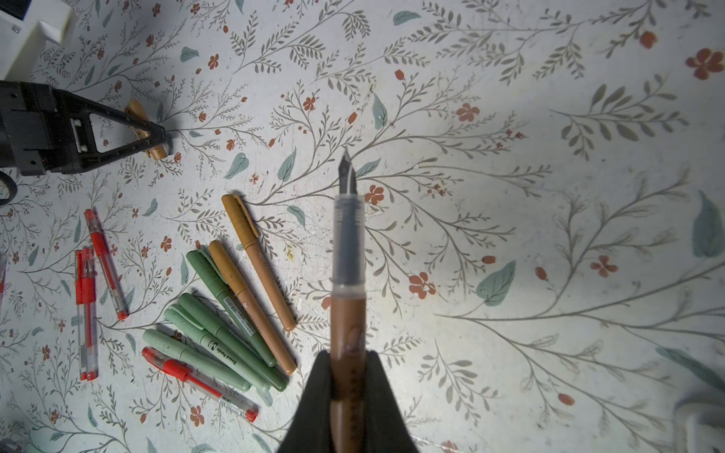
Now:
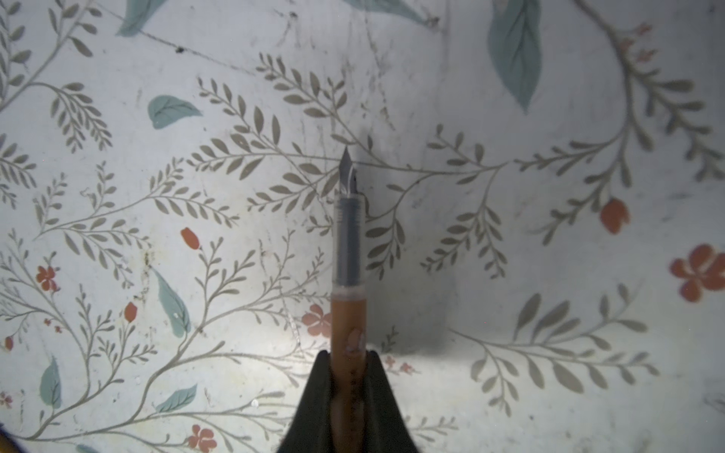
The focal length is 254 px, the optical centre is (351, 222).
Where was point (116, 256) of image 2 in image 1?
[353, 88]
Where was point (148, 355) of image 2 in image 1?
[355, 142]
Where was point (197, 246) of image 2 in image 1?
[402, 78]
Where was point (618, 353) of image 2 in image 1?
[659, 113]
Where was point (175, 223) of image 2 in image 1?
[392, 68]
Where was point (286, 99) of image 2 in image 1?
[466, 6]
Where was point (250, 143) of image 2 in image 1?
[444, 27]
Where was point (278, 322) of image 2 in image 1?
[441, 115]
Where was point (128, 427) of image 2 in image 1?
[327, 190]
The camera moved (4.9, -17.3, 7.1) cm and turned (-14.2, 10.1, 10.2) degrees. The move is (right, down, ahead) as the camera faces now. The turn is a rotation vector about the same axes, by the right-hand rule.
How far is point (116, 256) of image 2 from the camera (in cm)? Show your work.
Same point in image 1: (353, 88)
Lens distortion: small, but non-square pixels can throw off triangulation
Depth by eye ≈ 11.6 cm
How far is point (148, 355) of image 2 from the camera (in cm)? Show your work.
Same point in image 1: (355, 142)
Lens distortion: small, but non-square pixels can throw off triangulation
Depth by eye ≈ 12.3 cm
